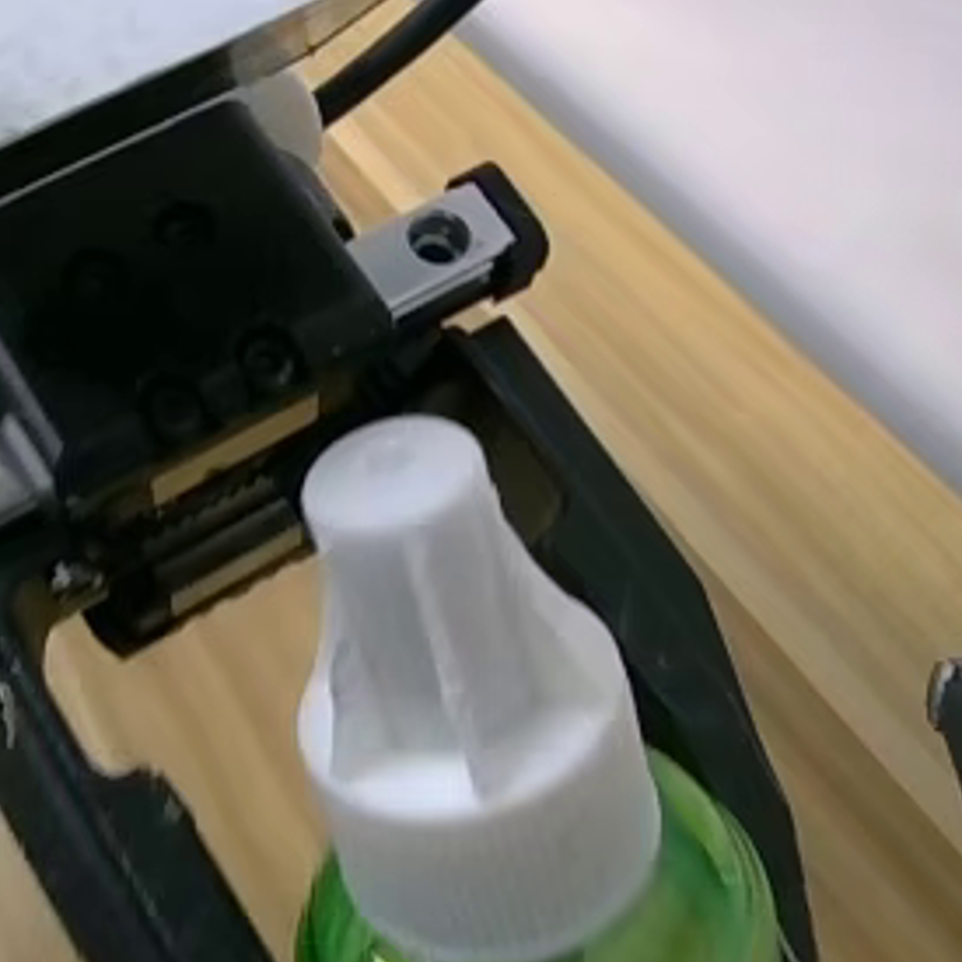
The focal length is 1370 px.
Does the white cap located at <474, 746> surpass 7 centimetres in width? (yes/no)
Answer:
no
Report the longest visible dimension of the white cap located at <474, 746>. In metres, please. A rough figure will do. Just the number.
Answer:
0.05
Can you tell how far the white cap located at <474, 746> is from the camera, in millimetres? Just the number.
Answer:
110
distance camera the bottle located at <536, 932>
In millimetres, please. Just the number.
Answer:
118
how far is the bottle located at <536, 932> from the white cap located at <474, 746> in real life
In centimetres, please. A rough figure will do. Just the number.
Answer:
2
